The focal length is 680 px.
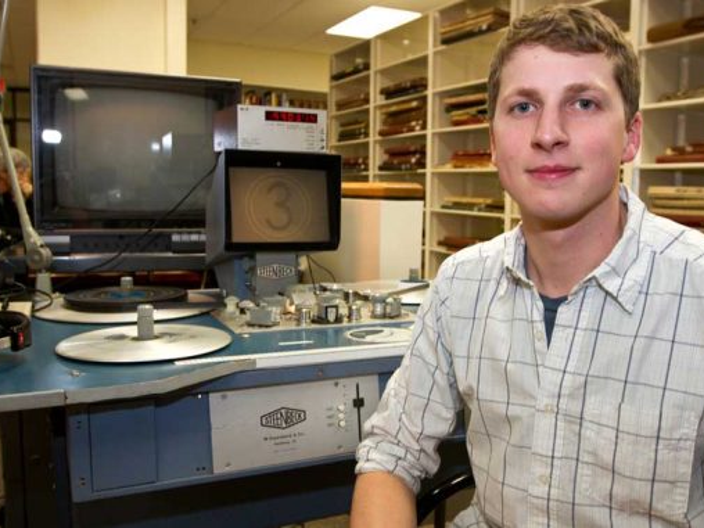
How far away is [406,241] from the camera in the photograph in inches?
86.5

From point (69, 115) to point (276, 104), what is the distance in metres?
0.55

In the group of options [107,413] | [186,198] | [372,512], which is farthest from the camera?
[186,198]

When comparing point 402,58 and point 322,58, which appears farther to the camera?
point 322,58

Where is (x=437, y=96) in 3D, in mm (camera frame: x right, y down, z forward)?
(578, -1136, 4586)

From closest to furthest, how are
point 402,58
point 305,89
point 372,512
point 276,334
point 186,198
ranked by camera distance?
point 372,512 → point 276,334 → point 186,198 → point 402,58 → point 305,89

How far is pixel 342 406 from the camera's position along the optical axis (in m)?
1.36

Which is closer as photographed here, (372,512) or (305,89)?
(372,512)

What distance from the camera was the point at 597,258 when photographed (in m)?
0.98

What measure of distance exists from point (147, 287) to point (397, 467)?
1.05 m

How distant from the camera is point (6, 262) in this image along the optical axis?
1801 millimetres

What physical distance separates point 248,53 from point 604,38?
21.8 ft

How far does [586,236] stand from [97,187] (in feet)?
4.45

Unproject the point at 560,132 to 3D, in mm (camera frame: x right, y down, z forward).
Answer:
(279, -176, 896)

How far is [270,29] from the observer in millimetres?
6414

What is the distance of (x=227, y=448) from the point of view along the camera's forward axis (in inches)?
50.2

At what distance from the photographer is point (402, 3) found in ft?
17.3

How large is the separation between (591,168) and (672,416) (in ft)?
1.13

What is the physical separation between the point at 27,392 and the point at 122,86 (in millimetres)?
1069

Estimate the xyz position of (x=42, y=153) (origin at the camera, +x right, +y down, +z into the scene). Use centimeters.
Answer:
(-78, -28, 178)

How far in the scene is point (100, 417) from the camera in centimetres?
119

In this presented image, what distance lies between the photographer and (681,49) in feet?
9.96
